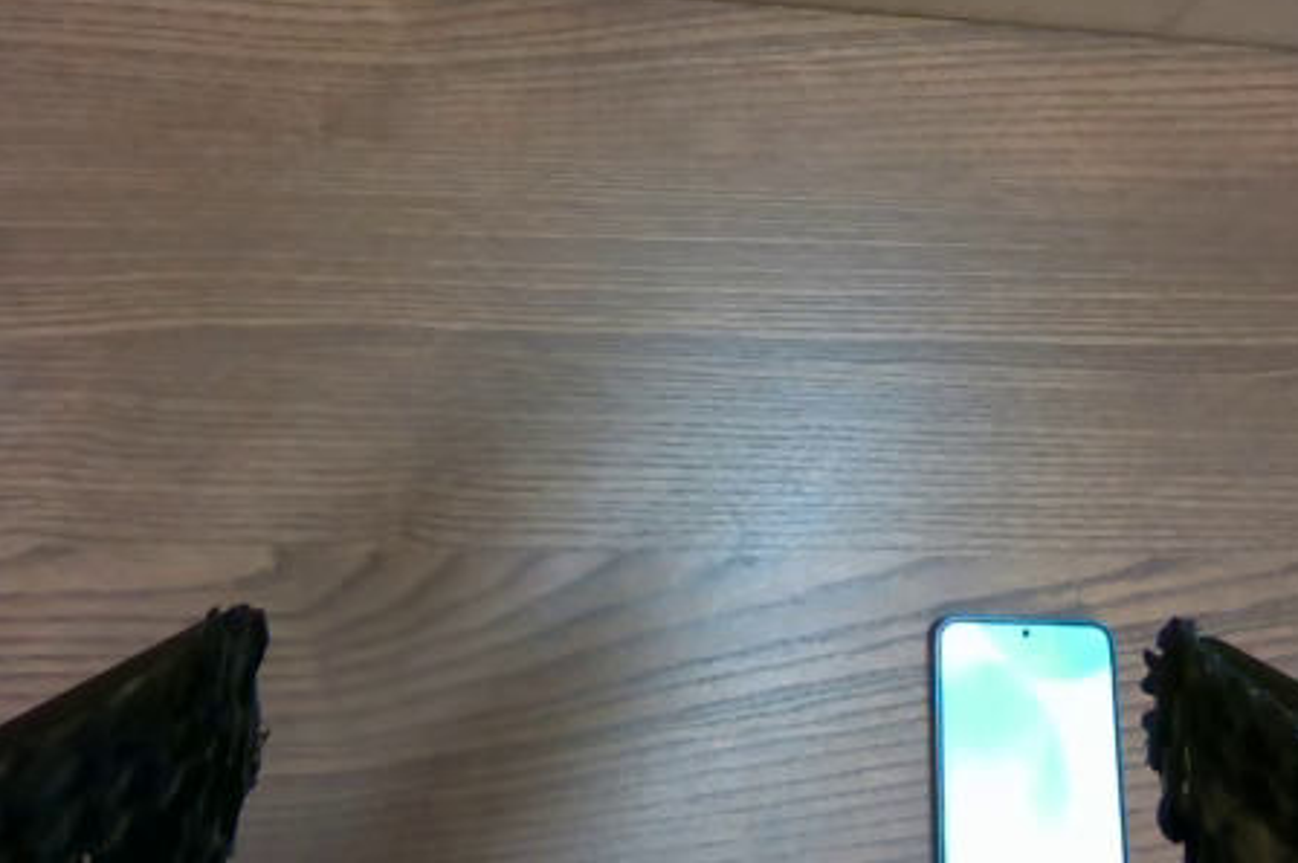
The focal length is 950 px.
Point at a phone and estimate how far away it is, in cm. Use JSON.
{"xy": [1024, 670], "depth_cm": 37.8}
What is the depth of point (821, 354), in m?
0.41
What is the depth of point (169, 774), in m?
0.08
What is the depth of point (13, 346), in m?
0.37
